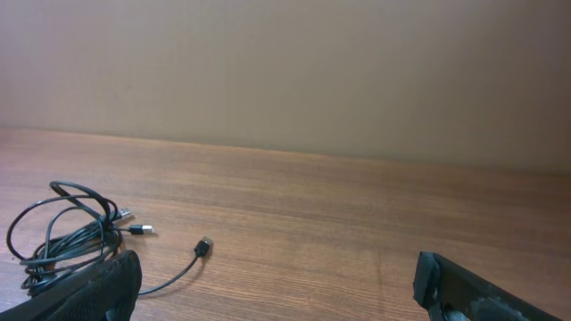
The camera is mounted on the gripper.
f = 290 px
whether point [182, 297] is farther from the viewer than point [221, 77]
no

Give the depth of point [27, 263] relative to the camera. A rough figure will do.
12 inches

Find the distance between point [434, 29] and the camera. A rough figure will do.
20 inches

Looking at this photo, what's the depth of point [480, 205]? A rough figure will do.
19 inches

Straight-line distance, point [182, 297] to point [480, 205]? A rough figure will do.
18 inches

How far away from the viewer does point [533, 23] sit? A rough figure will do.
19 inches

Along the viewing direction, how far away is point [300, 169]? A rough figure will do.
22 inches

